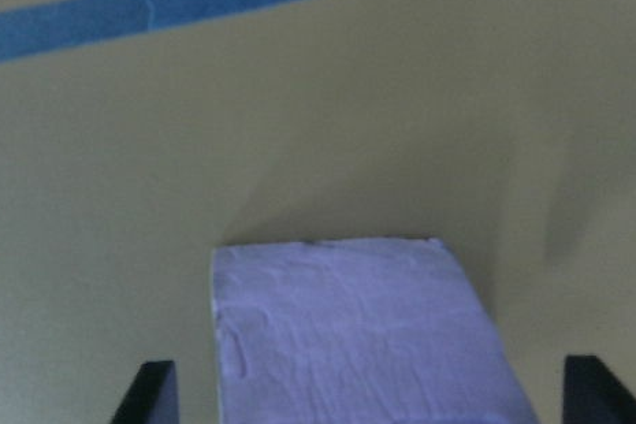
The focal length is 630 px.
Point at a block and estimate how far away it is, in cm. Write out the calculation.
Pixel: (367, 356)
Opposite edges: (218, 354), (504, 354)
Apparent size = 504 - 218 = 286 px
Physical size ≈ 5.5 cm
Distance from the camera = focal length · physical size / apparent size = 630 · 5.5 / 286 = 12.1 cm
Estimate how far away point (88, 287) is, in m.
0.157
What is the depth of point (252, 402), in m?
0.111
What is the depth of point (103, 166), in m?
0.144
